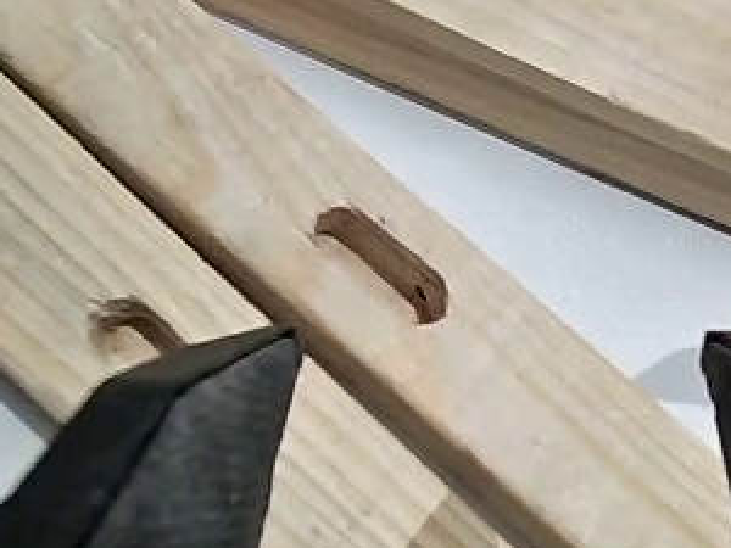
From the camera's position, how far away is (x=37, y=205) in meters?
0.144

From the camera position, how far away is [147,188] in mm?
149

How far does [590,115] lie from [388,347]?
7.5cm

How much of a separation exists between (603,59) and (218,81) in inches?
3.29

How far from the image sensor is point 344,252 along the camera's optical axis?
0.489 feet

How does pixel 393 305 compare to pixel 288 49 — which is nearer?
pixel 393 305

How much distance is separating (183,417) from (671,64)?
5.76 inches

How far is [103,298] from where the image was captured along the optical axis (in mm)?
139

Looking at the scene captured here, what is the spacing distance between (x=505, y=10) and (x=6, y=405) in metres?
0.129

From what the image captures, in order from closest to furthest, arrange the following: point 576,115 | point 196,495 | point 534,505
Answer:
point 196,495 < point 534,505 < point 576,115

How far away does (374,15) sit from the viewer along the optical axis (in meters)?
0.169

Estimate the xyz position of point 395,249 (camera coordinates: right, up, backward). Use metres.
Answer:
(0.006, 0.005, -0.151)

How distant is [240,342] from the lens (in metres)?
0.089

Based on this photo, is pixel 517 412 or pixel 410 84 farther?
pixel 410 84

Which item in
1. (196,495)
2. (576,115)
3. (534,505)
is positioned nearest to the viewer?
(196,495)

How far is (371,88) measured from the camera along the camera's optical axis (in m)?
0.184

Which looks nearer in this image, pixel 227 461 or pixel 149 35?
pixel 227 461

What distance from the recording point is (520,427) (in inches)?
5.40

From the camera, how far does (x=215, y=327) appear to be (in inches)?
5.46

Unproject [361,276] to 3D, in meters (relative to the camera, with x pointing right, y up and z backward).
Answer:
(0.000, -0.001, -0.146)

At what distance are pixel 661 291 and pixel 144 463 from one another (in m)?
0.141

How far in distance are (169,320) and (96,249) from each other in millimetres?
18

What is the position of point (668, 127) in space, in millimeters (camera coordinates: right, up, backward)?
(69, 34, -163)
